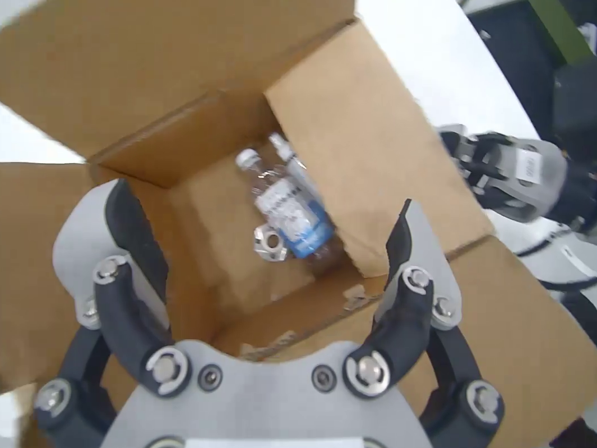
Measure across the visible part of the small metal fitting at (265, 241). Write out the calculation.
True size ~ 5.6 cm
Opposite edges: (256, 228), (280, 261)
Size in the image = sqrt((280 - 256)**2 + (261 - 228)**2) = 41 px
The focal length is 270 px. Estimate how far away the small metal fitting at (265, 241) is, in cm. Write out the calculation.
Distance = focal length * true size / size in the image = 270 * 5.6 / 41 = 36.9 cm
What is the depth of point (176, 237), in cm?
36.9
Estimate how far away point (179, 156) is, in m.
0.339
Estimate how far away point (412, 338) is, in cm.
6.5
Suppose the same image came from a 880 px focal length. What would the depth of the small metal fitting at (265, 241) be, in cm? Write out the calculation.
Distance = focal length * true size / size in the image = 880 * 5.6 / 41 = 120.2 cm
